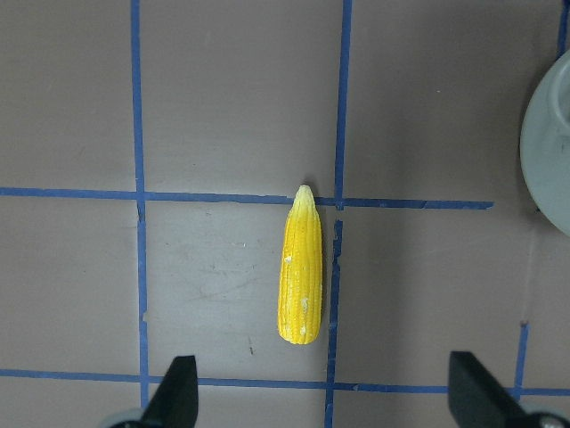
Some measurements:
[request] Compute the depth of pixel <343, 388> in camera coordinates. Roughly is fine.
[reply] 528mm.
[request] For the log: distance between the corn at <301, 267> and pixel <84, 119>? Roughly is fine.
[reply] Close to 303mm.
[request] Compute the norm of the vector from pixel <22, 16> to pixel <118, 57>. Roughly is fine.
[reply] Around 116mm.
